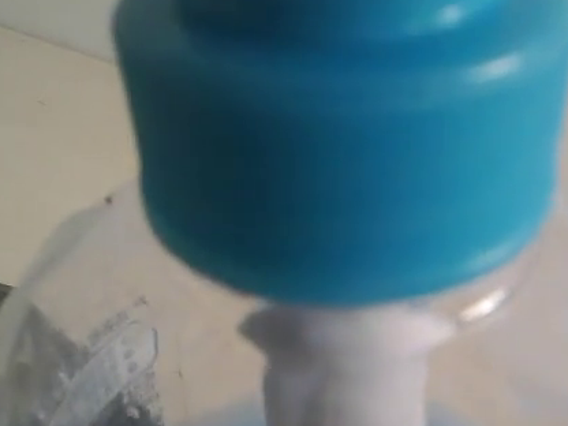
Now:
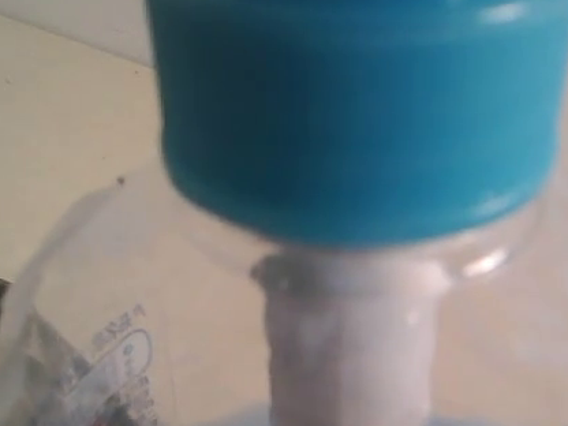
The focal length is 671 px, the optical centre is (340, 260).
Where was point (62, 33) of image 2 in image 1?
[84, 53]
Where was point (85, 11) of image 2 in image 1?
[106, 32]
